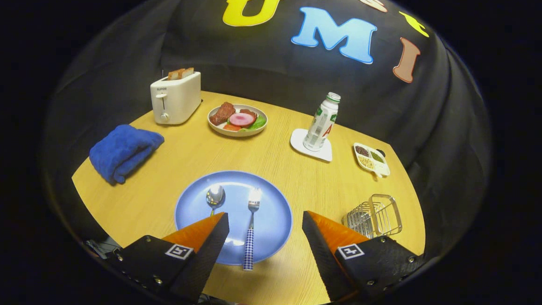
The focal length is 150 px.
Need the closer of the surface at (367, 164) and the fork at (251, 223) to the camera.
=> The fork at (251, 223), it seems.
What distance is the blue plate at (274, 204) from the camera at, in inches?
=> Roughly 10.9 inches from the viewpoint.
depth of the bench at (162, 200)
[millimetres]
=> 235 millimetres, roughly.
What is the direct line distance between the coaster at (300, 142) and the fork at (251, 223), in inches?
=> Estimated: 13.1 inches.
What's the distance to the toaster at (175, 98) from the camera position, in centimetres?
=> The depth is 37.5 centimetres.
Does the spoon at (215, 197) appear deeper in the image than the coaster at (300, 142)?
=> nope
